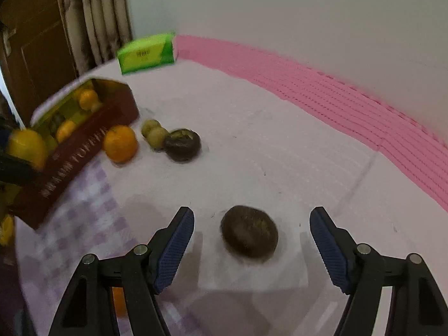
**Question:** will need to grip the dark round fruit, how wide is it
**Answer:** 0.041 metres

